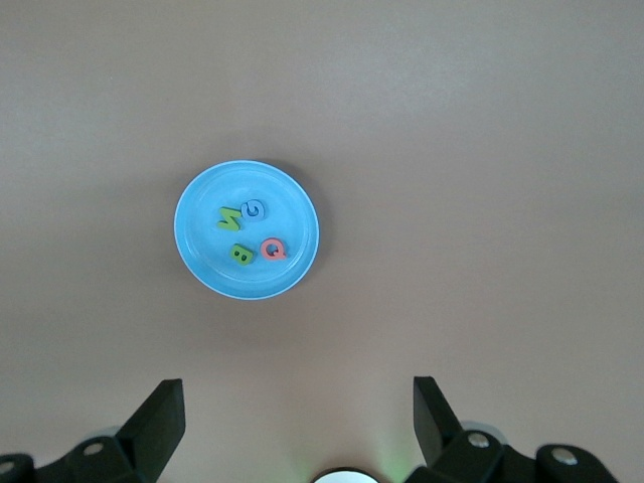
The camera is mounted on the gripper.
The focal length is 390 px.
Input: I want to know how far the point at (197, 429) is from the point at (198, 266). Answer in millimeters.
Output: Best guess: 309mm.
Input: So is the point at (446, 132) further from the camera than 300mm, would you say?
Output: Yep
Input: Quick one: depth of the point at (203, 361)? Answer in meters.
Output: It's about 0.624m away.
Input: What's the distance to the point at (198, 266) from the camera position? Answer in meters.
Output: That's 0.556m.
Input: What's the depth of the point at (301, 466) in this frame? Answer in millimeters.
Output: About 684mm from the camera.
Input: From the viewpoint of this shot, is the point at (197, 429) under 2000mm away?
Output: Yep
